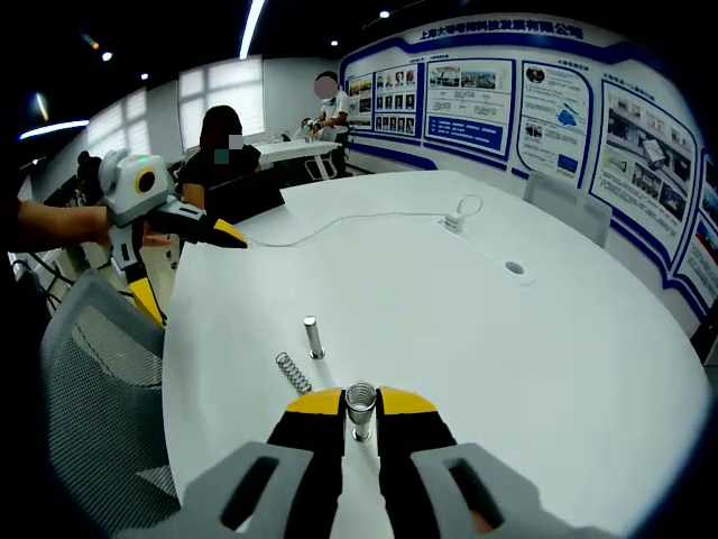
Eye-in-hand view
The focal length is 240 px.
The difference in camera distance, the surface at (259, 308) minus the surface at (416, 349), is five centimetres.
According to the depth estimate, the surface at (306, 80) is three hundred twenty-six centimetres from the camera.
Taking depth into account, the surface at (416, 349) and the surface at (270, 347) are seventeen centimetres apart.
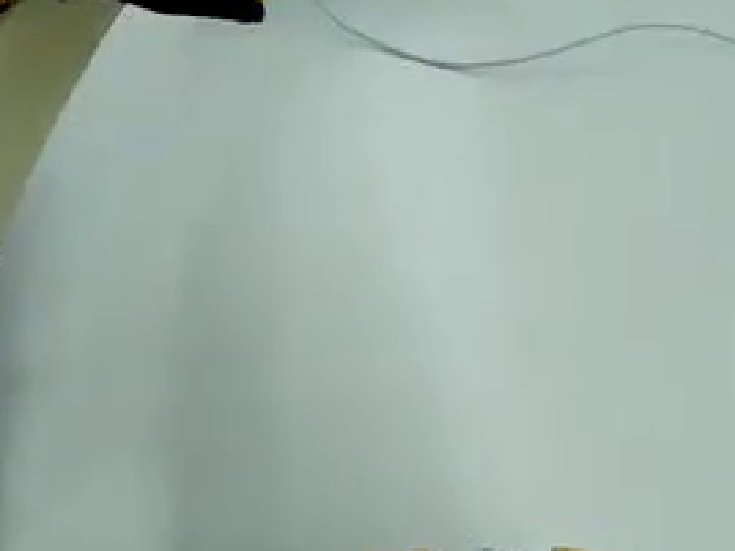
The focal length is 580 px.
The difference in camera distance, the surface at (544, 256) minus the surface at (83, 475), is four centimetres.
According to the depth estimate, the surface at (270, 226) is twenty-four centimetres from the camera.
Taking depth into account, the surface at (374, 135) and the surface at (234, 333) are twelve centimetres apart.
